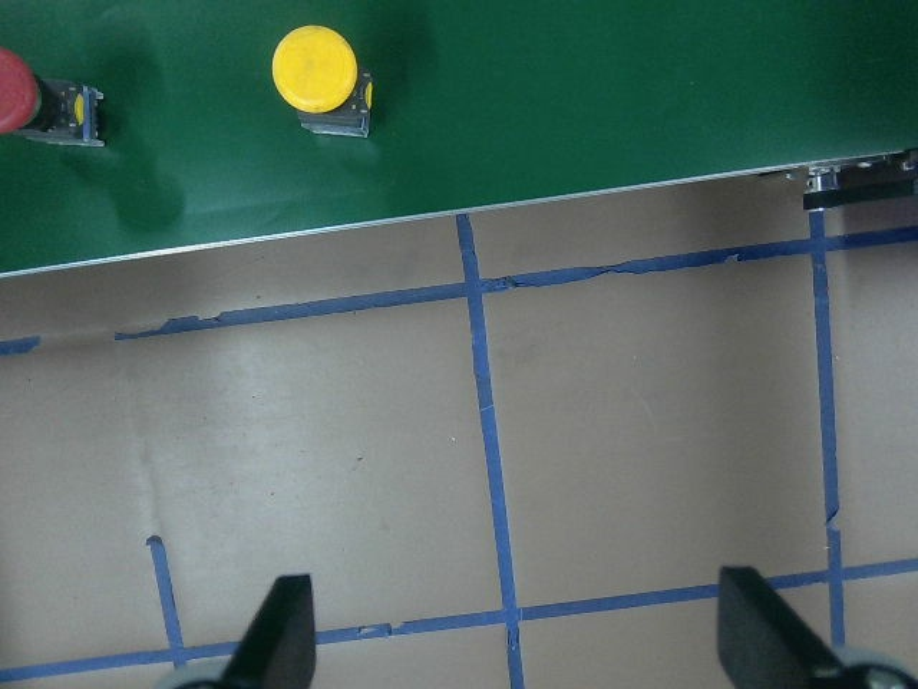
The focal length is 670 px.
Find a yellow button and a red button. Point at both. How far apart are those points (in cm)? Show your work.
Yellow button: at (316, 69), depth ≈ 32.5 cm
Red button: at (10, 89), depth ≈ 31.2 cm
Gap in the image plane ≈ 14.2 cm
Depth gap = 32.5 − 31.2 = 1.3 cm
Distance = √(gap in the image plane² + depth gap²) = √(14.2² + 1.3²) = 14.3 cm
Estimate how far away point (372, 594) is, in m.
0.48
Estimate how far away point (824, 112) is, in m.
0.37
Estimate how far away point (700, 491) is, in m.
0.47
